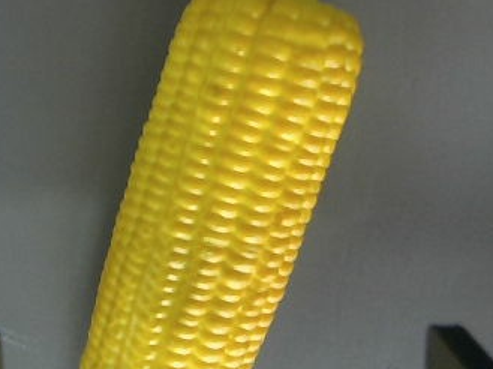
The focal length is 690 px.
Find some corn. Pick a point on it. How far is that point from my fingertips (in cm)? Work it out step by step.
Where the fingertips would meet: at (207, 344), depth ≈ 16.0 cm
Corn: at (258, 81), depth ≈ 16.3 cm
Forward = object depth − fingertip depth = 16.3 − 16.0 = 0.3 cm
Right of the fingertips ≈ 1.2 cm
Down from the fingertips ≈ -6.1 cm
Straight-line distance = √(forward² + right² + down²) = √(0.3² + 1.2² + (-6.1)²) = 6.2 cm
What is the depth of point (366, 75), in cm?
20.9
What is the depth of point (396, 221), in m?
0.213
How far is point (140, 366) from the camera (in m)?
0.178
